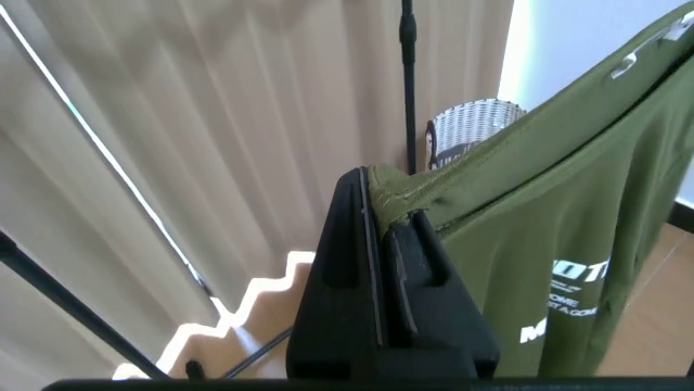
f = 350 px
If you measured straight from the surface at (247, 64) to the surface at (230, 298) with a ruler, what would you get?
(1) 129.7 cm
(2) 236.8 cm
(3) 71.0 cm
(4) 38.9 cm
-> 3
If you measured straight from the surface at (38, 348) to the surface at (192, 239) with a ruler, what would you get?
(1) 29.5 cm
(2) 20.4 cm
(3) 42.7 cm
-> 3
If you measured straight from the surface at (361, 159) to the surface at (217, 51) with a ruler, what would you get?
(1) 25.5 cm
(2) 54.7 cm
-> 2
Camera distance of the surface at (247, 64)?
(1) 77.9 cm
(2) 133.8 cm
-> 1
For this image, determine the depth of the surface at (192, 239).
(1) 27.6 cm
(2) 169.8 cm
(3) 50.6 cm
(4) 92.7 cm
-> 4
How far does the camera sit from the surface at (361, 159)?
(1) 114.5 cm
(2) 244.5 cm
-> 1
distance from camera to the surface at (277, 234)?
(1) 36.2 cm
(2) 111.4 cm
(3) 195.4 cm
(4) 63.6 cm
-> 2
